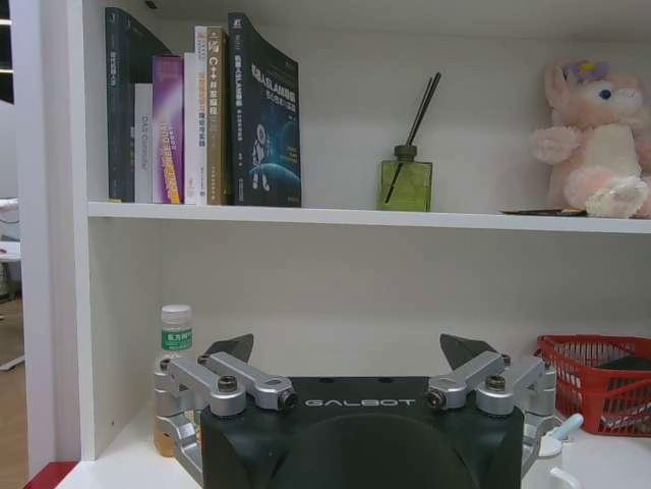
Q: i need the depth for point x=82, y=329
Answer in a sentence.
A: The scene depth at point x=82, y=329 is 51.4 centimeters.
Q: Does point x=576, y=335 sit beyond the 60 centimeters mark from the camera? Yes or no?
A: Yes.
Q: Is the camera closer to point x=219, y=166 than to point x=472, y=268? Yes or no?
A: Yes.
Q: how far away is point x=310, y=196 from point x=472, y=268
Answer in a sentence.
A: Measured point to point, point x=472, y=268 and point x=310, y=196 are 33.8 centimeters apart.
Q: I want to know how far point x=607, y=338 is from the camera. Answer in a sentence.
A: Point x=607, y=338 sits 77.7 centimeters from the camera.
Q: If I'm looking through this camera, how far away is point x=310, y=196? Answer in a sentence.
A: Along the camera's viewing axis, point x=310, y=196 is 73.8 centimeters out.
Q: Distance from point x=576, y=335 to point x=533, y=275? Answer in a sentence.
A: In the real scene, point x=533, y=275 and point x=576, y=335 are separated by 14.8 centimeters, point to point.
